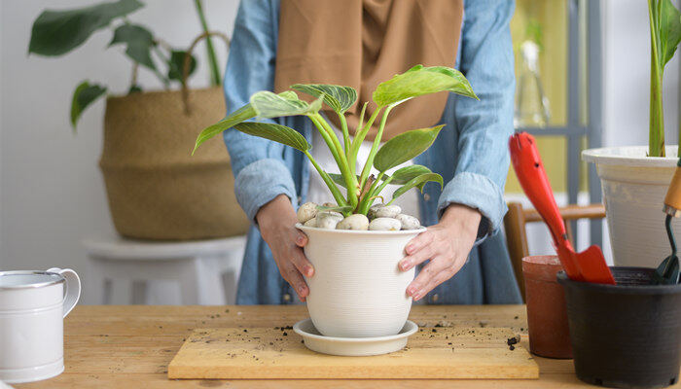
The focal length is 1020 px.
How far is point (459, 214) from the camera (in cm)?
139.3
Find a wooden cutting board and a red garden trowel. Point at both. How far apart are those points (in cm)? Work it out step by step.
Wooden cutting board: pixel (314, 365), depth ~ 121.3 cm
Red garden trowel: pixel (552, 216), depth ~ 115.9 cm
Offset in the image plane ~ 32.3 cm
Depth offset = 121.3 - 115.9 = 5.4 cm
Straight-line distance = sqrt(offset in the image plane**2 + depth offset**2) = sqrt(32.3**2 + 5.4**2) = 32.7 cm
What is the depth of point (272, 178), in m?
1.48
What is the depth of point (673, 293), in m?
1.11
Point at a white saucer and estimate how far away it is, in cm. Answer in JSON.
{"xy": [352, 342], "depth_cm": 123.9}
